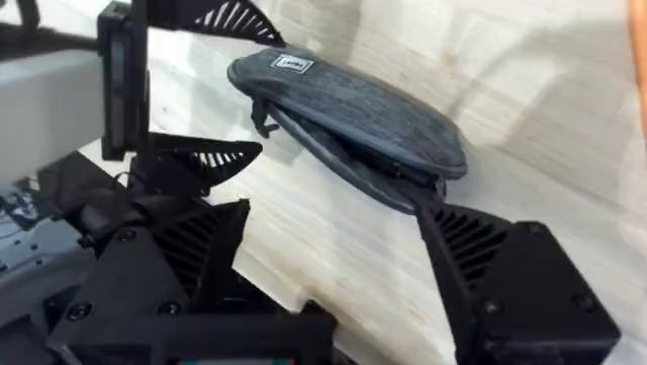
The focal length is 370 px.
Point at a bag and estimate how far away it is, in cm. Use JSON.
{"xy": [353, 101], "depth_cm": 30.4}
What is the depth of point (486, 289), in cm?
11.5
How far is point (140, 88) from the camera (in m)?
0.251
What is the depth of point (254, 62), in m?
0.352
